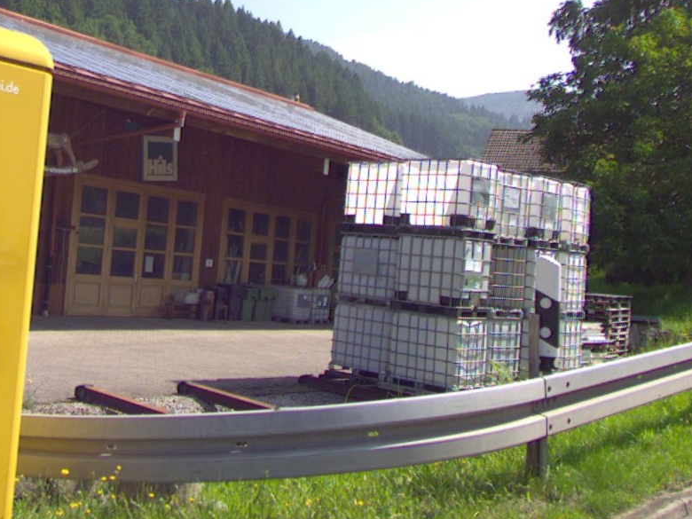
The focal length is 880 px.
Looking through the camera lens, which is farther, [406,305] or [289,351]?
[289,351]

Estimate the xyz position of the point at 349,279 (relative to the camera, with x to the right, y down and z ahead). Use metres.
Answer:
(0.02, 0.33, 15.33)

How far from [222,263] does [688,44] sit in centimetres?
1611

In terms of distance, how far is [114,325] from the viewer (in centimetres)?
2053

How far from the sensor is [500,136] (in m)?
50.5

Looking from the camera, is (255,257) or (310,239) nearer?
(310,239)

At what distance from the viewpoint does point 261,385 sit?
1454 cm

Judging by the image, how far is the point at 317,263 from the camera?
95.6 feet

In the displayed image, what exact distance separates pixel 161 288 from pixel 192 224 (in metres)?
2.20

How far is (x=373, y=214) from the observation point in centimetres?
1514

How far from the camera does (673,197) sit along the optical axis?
29.0 meters

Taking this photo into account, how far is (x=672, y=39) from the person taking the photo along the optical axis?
100 ft

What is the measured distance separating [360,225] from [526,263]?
272 centimetres

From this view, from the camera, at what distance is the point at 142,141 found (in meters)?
23.5

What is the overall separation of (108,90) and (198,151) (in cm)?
855

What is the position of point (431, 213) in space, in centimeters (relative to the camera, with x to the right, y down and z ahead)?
(125, -69, 1426)

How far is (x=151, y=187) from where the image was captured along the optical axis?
78.5ft

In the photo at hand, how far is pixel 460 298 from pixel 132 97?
7881mm

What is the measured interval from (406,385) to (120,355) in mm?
5187

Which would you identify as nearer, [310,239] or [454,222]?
[454,222]

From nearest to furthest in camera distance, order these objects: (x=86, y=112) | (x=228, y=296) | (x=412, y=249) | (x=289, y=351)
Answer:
(x=412, y=249)
(x=289, y=351)
(x=86, y=112)
(x=228, y=296)

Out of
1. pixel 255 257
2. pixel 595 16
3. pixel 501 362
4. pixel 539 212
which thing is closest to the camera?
pixel 501 362

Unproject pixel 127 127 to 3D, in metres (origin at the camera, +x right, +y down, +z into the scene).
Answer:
(-5.80, -3.42, 22.96)
